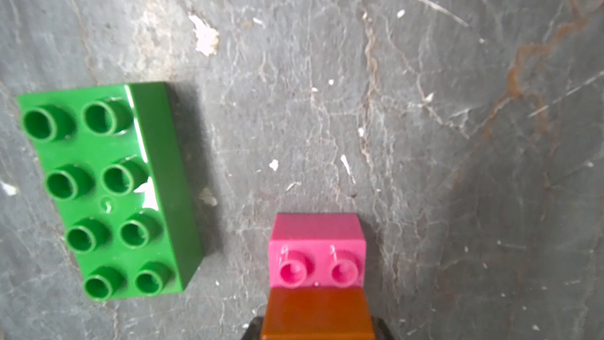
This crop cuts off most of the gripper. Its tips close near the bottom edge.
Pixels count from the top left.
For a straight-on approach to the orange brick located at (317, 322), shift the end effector 0.2 centimetres left and 1.3 centimetres up.
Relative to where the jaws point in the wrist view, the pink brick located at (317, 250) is 2.4 centimetres up.
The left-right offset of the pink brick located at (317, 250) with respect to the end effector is 0.2 centimetres left.
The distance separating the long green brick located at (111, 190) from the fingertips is 7.6 centimetres.
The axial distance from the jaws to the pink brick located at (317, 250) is 0.9 centimetres.
